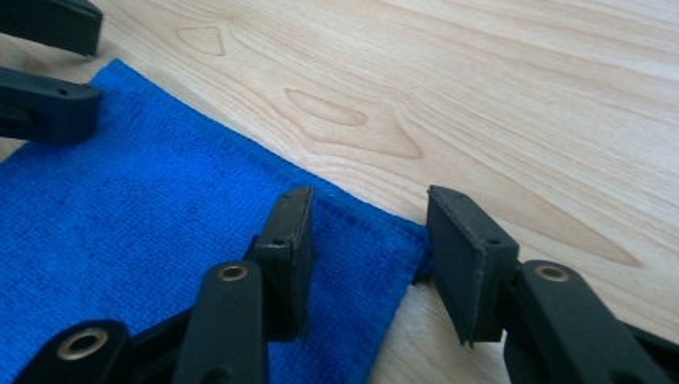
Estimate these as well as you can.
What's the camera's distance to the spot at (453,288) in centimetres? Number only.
7.9
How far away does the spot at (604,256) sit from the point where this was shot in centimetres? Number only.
10.5
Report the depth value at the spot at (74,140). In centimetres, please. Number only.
11.8
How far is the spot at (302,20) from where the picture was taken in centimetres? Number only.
16.0
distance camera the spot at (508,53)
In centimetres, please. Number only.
14.1
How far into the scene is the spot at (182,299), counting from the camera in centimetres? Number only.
9.2
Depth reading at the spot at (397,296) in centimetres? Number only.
8.9
